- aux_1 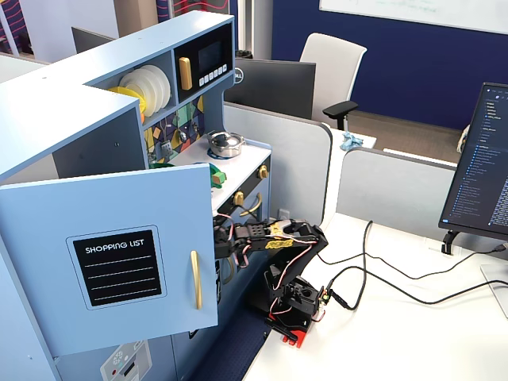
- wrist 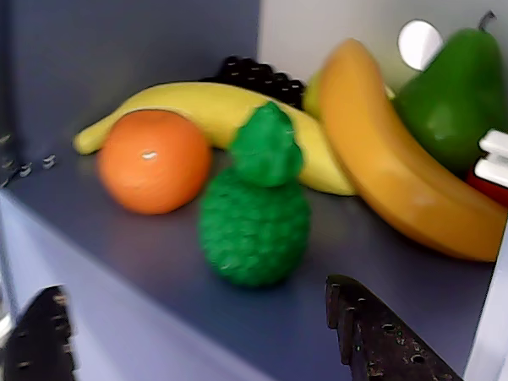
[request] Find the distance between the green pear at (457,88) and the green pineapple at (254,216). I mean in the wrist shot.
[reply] About 14.9 centimeters apart.
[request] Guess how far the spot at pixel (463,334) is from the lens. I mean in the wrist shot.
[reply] Somewhere near 19.9 centimeters.
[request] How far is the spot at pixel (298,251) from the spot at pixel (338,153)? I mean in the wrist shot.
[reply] Approximately 7.5 centimeters.
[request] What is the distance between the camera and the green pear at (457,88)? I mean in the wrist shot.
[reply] Depth: 28.3 centimeters.
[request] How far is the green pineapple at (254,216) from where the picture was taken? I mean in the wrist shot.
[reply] Close to 20.1 centimeters.
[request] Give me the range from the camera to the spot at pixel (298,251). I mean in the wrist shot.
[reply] I'd say 20.8 centimeters.
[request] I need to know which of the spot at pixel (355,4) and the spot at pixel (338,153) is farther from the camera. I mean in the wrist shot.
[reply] The spot at pixel (355,4) is deeper.
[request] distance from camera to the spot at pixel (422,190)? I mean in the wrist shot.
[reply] I'd say 23.3 centimeters.
